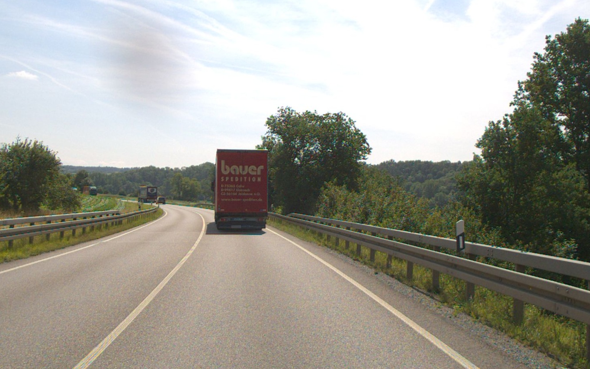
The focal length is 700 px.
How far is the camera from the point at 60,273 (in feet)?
45.4

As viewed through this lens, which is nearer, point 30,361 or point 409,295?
point 30,361

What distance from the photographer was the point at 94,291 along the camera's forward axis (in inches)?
443

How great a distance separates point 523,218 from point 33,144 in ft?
155

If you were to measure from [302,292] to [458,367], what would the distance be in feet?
17.1

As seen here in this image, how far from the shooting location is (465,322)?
8736mm

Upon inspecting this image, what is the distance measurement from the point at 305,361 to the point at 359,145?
168 ft

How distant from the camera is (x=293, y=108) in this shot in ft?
200

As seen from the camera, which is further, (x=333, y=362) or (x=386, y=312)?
(x=386, y=312)

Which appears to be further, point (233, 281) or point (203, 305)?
point (233, 281)

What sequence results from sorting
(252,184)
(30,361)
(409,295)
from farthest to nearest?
(252,184) → (409,295) → (30,361)

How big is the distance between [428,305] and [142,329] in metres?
4.26

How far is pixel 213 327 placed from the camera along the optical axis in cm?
825

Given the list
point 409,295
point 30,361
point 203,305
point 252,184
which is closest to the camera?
point 30,361

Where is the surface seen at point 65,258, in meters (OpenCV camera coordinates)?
(-5.78, 1.79, 17.42)

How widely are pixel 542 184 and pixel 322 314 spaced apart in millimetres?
36629

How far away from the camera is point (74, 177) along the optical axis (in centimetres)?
7034

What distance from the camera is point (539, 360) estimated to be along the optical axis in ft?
22.3

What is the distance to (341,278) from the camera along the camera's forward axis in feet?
44.5

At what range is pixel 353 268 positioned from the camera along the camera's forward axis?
15.4 metres

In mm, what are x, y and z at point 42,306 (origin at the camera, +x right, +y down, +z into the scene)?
(-3570, 1644, 9732)

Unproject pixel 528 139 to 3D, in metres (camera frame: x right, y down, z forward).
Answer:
(13.50, -2.46, 41.03)

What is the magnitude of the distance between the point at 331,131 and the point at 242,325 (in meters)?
52.4
